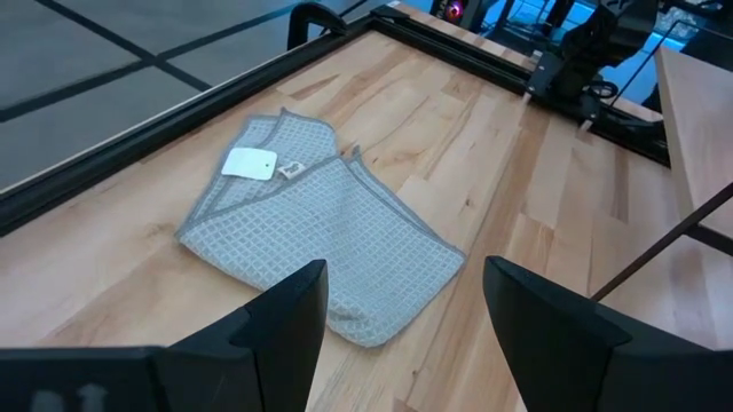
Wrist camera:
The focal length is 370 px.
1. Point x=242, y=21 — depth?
2558 mm or so.
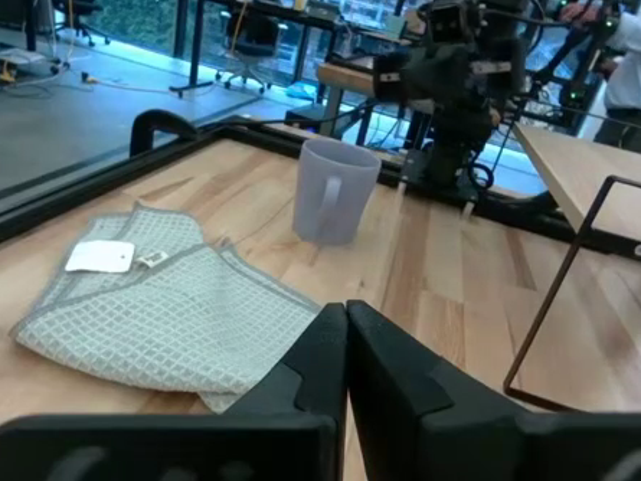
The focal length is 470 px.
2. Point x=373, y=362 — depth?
78 mm or so.
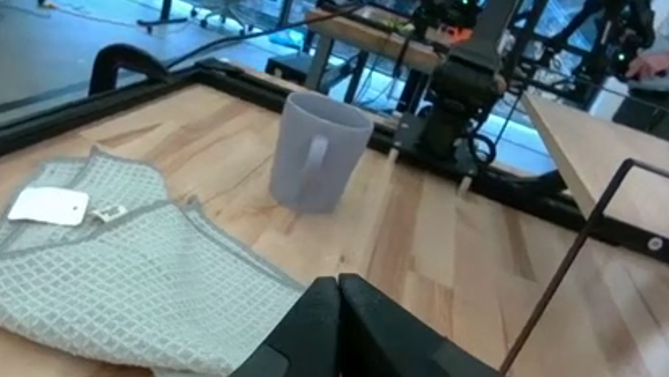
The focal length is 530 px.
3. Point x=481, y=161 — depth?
777 mm or so.
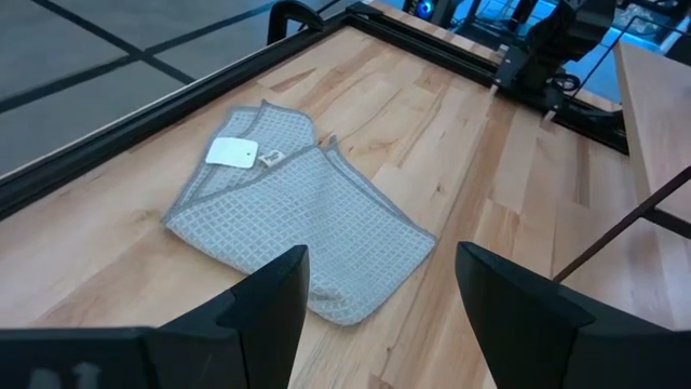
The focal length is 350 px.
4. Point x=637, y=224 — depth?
472 mm or so.
